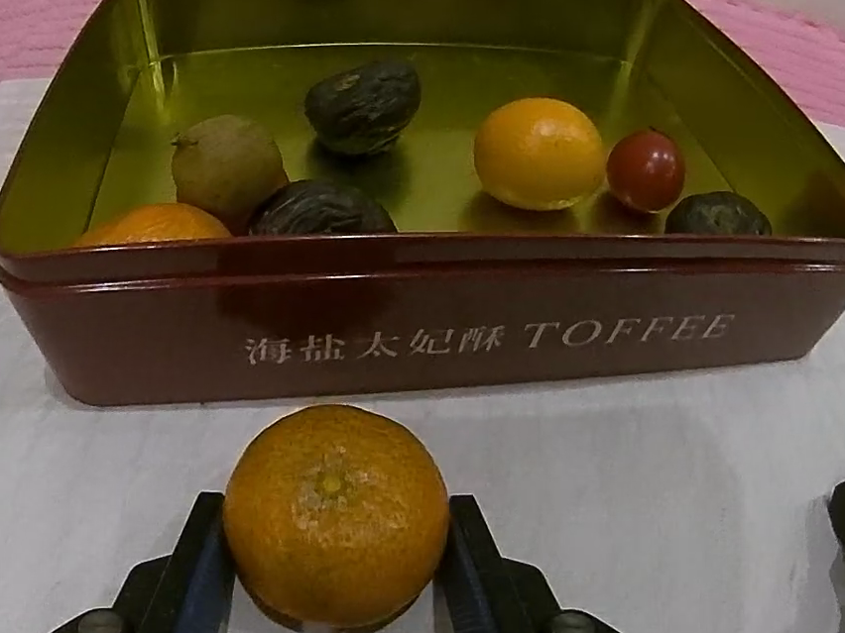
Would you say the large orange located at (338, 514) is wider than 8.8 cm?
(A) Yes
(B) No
B
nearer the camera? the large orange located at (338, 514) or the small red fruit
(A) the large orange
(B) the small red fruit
A
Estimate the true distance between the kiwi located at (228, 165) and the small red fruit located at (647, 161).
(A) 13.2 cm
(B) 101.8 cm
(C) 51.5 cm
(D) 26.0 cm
A
